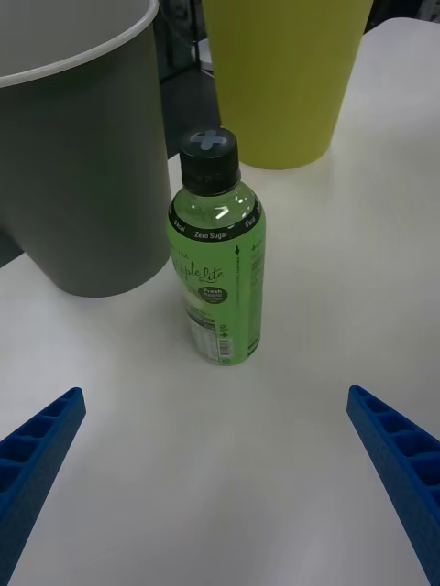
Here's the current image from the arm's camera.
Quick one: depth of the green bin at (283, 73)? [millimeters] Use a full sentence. The green bin at (283, 73) sits 386mm from the camera.
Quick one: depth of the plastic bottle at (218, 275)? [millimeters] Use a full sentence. The plastic bottle at (218, 275) sits 220mm from the camera.
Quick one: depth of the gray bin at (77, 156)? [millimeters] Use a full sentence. The gray bin at (77, 156) sits 249mm from the camera.
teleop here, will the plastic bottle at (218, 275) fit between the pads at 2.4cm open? nope
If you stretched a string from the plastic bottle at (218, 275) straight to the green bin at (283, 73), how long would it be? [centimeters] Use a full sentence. From the plastic bottle at (218, 275) to the green bin at (283, 73) it is 29.0cm.
